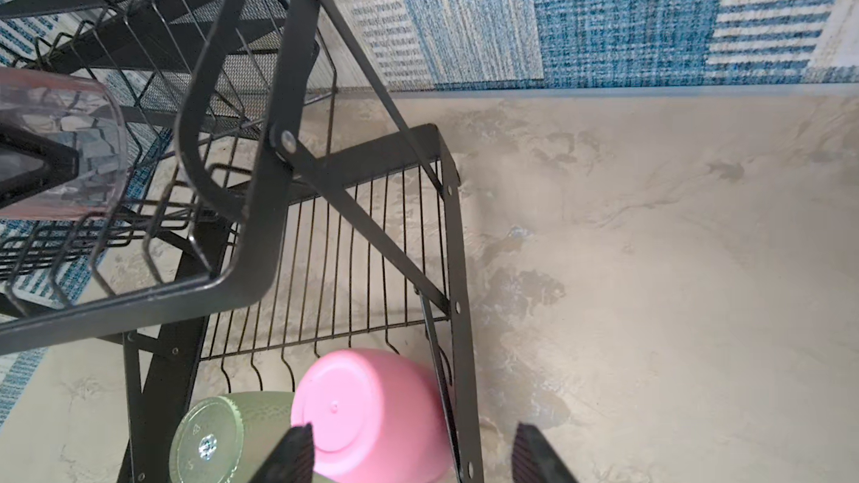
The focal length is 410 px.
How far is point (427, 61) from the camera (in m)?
0.478
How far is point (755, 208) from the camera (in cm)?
29.7
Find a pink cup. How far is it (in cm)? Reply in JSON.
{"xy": [367, 396], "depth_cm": 21.3}
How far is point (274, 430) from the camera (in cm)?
26.3
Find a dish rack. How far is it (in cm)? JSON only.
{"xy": [274, 244], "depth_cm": 13.7}
